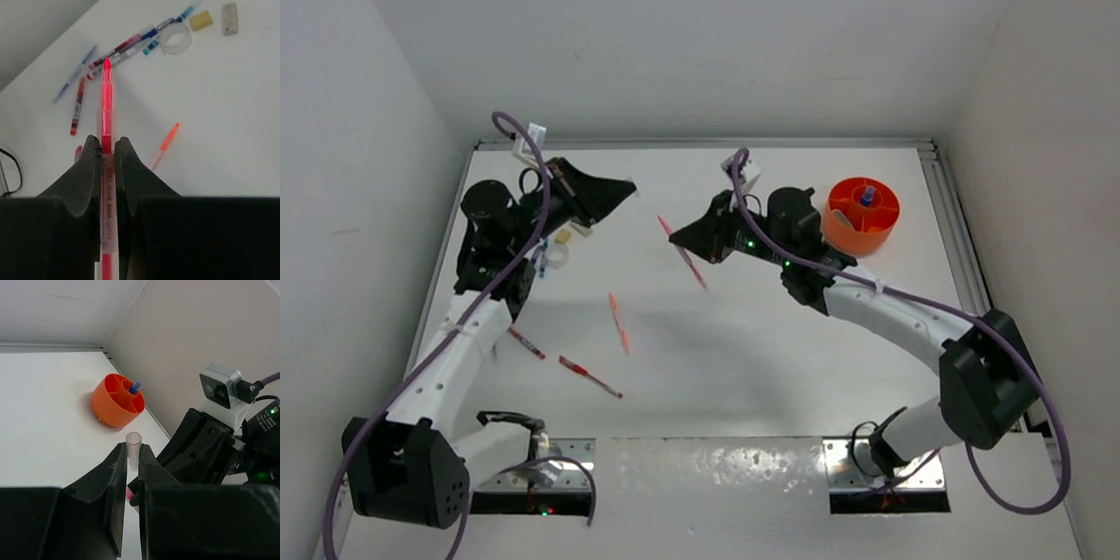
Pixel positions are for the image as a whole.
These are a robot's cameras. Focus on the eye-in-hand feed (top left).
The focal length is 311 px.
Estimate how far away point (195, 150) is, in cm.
40.2
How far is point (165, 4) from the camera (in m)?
0.57
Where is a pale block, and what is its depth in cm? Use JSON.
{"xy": [229, 17], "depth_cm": 46.5}
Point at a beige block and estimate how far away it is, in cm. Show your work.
Location: (201, 21)
Endpoints: (191, 26), (211, 16)
Apparent size = √((211 - 191)² + (26 - 16)²) = 22 px
Actual size ≈ 3.3 cm
Distance = focal length × actual size / apparent size = 311 × 3.3 / 22 = 46.6 cm
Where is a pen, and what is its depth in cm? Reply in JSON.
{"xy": [107, 105], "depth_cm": 14.5}
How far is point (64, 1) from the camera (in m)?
0.75
